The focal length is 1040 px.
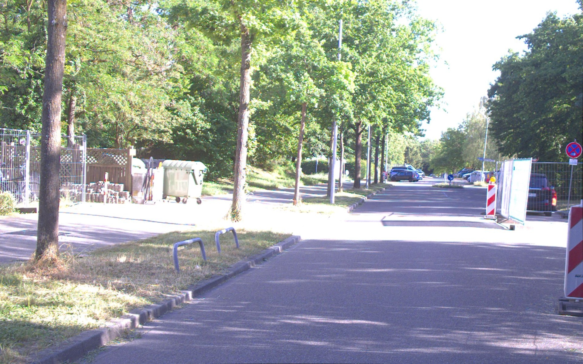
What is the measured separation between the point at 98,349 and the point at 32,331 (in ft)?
2.09

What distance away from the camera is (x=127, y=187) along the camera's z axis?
32.9m

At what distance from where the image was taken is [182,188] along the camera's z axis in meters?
35.3

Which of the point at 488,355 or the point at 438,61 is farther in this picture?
the point at 438,61

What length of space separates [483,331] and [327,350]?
1.93 m

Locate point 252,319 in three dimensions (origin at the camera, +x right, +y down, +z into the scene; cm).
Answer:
(-38, 144, 1070)

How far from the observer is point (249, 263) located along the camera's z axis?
633 inches

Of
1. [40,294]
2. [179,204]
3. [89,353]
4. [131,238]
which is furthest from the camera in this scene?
[179,204]

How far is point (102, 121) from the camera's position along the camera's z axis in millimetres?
43504

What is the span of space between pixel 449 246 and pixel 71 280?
36.6 ft

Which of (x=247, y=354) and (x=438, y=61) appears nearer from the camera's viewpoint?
(x=247, y=354)

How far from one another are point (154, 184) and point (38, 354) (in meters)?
25.5

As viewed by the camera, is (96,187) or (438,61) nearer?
(96,187)

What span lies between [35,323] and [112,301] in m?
1.51

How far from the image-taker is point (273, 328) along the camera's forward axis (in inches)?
395

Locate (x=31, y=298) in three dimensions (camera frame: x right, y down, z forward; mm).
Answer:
(-2584, 1190, 10406)

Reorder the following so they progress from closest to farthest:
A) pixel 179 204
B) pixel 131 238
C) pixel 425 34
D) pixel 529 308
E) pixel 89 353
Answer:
1. pixel 89 353
2. pixel 529 308
3. pixel 131 238
4. pixel 179 204
5. pixel 425 34

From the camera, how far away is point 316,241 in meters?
22.4

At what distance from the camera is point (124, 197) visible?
32.8 meters

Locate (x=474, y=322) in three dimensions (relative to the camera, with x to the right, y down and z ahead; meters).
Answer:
(1.89, 1.46, 10.61)

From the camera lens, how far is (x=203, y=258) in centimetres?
1536

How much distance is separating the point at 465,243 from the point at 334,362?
14302 millimetres

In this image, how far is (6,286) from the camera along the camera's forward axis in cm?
1097
